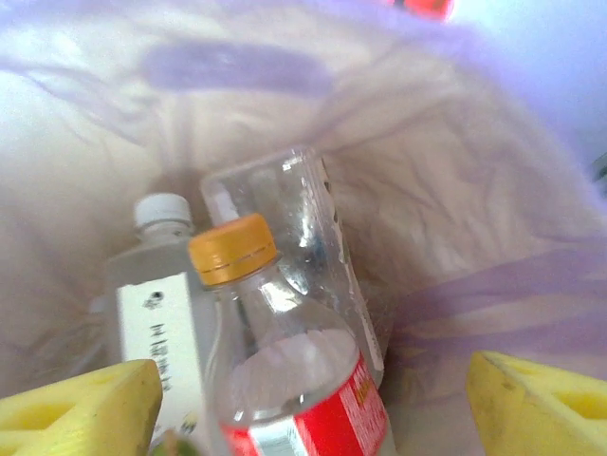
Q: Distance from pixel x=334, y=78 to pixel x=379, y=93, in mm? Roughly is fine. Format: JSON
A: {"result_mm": 21}
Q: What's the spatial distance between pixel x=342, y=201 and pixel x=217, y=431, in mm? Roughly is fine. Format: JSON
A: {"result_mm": 150}
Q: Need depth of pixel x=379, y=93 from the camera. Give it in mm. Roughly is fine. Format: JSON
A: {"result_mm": 149}
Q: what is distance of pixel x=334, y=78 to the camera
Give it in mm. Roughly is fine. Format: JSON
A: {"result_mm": 155}
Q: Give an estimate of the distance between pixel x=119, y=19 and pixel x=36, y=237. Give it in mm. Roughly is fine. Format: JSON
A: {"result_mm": 125}
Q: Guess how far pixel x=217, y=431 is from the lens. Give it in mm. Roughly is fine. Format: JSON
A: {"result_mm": 150}
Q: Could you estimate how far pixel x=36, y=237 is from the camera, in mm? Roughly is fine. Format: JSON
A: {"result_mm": 195}
